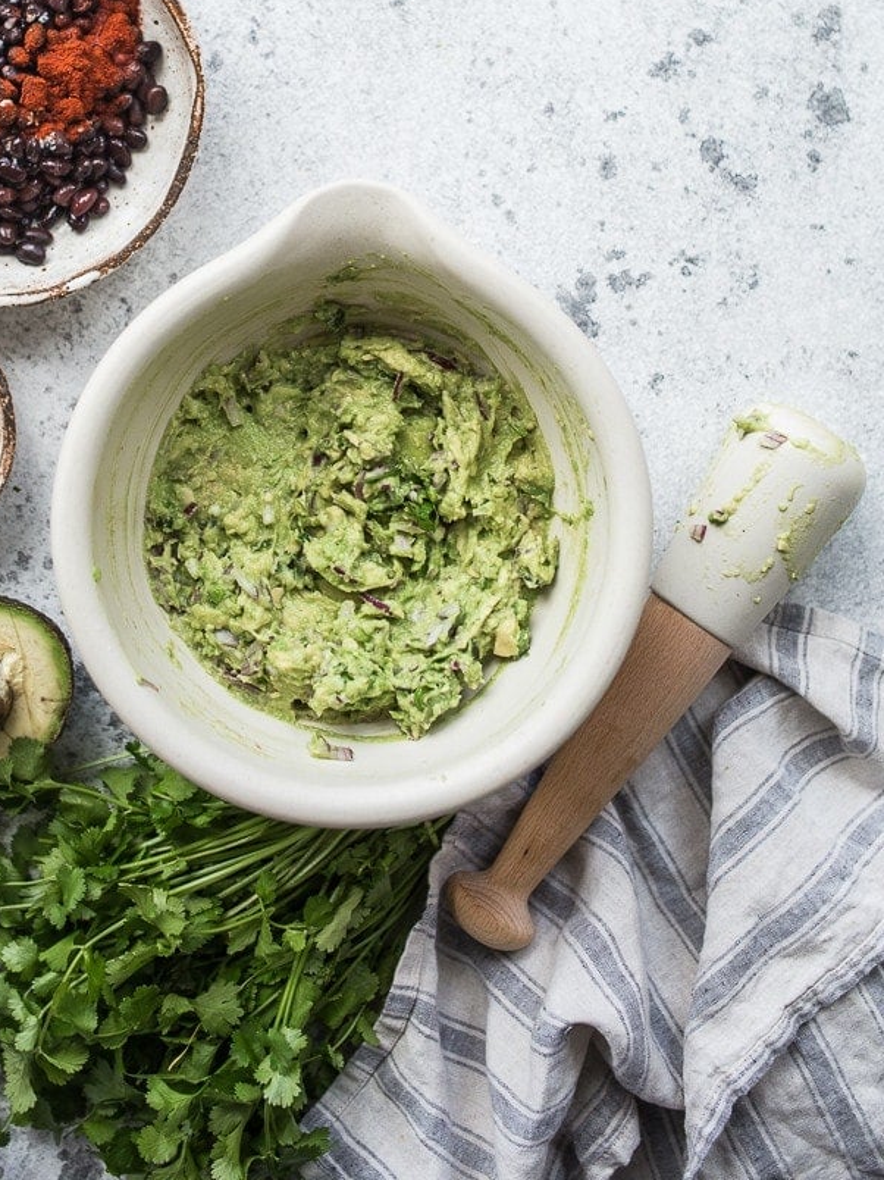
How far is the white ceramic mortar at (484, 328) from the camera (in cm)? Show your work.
Edges: (351, 185), (351, 829)
Physical span ~ 23.5 cm
Span in the image = 829 - 185 = 644 px
Focal length ~ 2370 px
Distance from the camera = focal length * physical span / span in the image = 2370 * 23.5 / 644 = 86.5 cm
